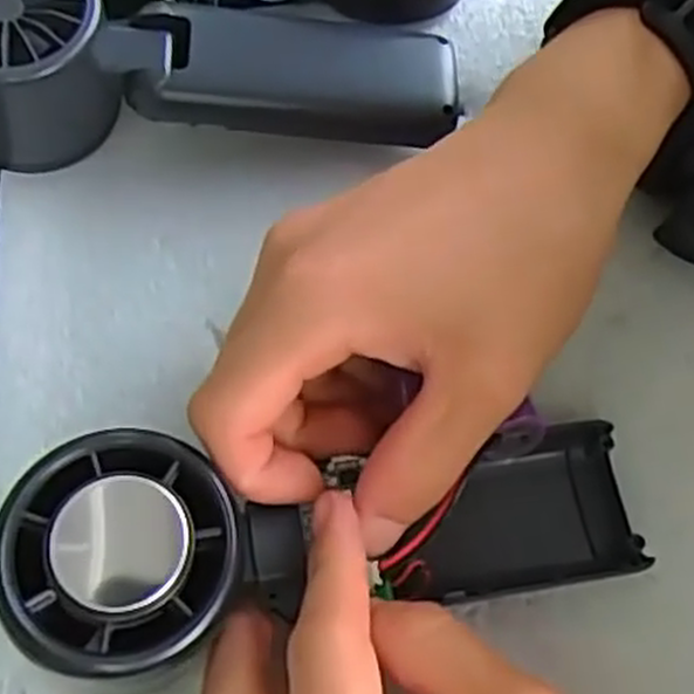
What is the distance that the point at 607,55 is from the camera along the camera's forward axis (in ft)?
0.80

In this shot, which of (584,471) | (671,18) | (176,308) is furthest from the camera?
(176,308)

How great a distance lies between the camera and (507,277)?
21.8cm

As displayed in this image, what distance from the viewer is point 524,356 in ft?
0.73

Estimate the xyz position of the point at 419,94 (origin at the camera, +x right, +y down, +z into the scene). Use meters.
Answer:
(0.024, -0.083, 0.300)

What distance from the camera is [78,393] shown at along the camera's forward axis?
0.925 feet

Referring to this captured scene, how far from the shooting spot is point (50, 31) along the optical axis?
0.871 ft

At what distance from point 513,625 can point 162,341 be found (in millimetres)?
132

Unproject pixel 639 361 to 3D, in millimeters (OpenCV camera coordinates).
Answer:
(90, 4, 285)

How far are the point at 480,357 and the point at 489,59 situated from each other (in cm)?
14.9

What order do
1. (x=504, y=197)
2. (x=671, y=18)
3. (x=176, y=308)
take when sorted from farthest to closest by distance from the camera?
1. (x=176, y=308)
2. (x=671, y=18)
3. (x=504, y=197)

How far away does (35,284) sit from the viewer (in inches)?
11.60

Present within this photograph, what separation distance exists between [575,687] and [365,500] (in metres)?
0.08

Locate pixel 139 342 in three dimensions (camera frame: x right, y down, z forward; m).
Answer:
(-0.063, -0.002, 0.290)

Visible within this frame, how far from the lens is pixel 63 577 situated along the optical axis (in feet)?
0.69

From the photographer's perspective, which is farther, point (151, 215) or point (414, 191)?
point (151, 215)

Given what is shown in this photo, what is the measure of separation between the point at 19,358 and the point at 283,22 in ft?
0.44

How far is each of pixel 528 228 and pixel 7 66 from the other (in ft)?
0.50

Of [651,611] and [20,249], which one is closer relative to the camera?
[651,611]

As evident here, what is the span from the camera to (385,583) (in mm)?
241

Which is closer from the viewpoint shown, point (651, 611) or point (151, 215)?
point (651, 611)

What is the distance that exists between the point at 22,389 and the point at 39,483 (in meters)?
0.07

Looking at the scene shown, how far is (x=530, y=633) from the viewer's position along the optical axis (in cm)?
26.1
